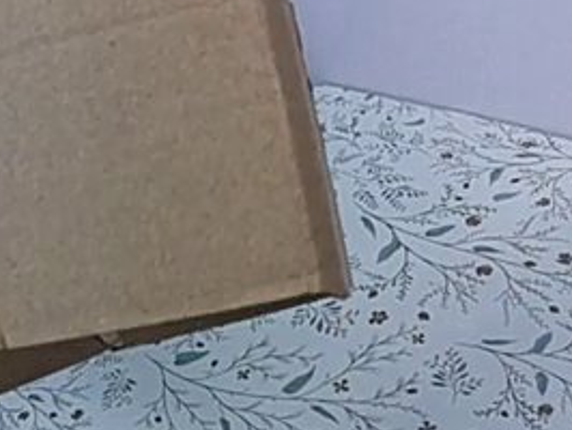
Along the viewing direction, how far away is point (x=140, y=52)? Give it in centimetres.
9.8
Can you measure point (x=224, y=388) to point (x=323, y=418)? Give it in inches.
3.8
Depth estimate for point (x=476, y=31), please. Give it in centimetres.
79.2
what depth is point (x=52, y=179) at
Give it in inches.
3.8
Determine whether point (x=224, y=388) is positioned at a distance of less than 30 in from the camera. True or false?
True.
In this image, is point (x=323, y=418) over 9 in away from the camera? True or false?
True.
